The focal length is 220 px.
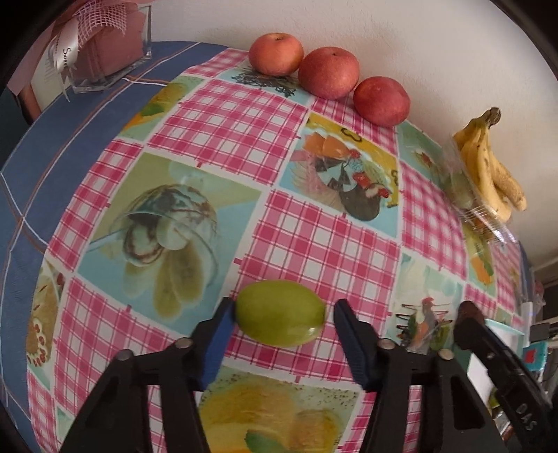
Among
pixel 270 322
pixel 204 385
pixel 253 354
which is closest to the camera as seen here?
pixel 204 385

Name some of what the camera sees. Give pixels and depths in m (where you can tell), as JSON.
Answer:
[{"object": "green fruit", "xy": [280, 312], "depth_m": 0.105}, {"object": "apples", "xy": [330, 72], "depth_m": 0.185}, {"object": "glass vase", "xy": [111, 52]}]

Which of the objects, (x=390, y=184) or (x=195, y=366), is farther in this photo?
(x=390, y=184)

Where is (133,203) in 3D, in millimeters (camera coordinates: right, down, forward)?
(-116, -32, 134)

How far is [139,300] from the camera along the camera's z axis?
0.12 metres

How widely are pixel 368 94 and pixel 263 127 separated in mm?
146

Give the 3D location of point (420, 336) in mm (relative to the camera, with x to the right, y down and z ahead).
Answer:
(131, 86, 159)

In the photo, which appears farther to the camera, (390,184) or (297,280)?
(390,184)

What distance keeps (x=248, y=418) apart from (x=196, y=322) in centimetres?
7.7

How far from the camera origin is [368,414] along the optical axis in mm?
127

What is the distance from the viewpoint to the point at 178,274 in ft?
0.43

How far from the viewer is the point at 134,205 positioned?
134 millimetres

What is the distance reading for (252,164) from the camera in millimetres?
164

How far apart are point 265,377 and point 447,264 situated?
217mm

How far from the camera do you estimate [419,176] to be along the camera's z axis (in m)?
0.23

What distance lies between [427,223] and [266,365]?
0.21m

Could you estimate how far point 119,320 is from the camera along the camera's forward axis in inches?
4.27

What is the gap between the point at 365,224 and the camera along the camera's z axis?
6.82 inches
